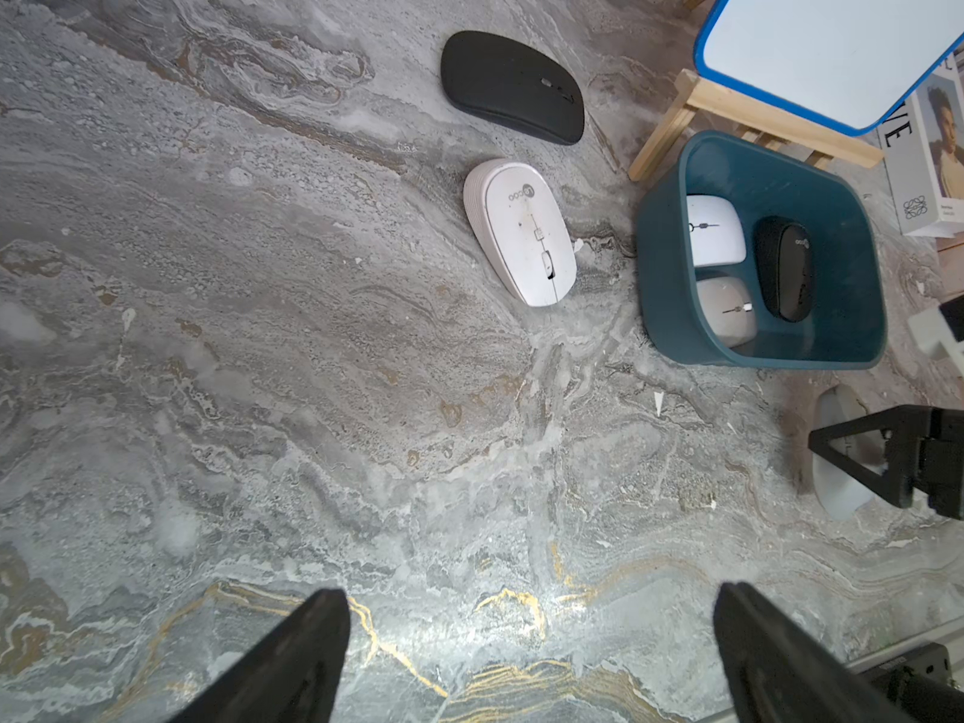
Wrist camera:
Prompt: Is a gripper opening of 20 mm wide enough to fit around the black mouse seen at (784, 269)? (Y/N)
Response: N.

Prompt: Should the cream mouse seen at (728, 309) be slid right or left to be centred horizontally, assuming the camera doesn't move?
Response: Left.

